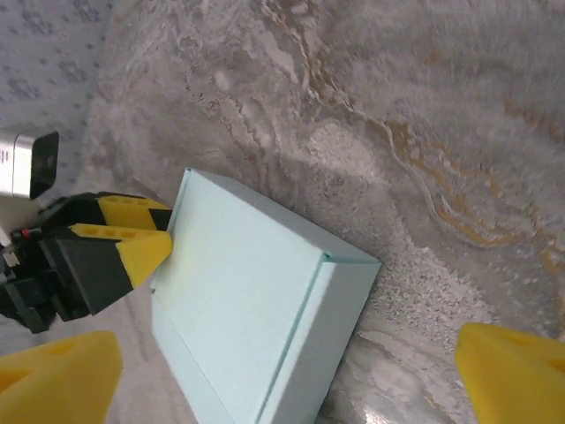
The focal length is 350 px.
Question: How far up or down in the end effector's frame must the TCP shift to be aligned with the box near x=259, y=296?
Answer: down by 0.040m

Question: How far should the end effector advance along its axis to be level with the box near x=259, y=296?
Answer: 0.070m

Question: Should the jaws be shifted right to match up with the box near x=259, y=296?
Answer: no

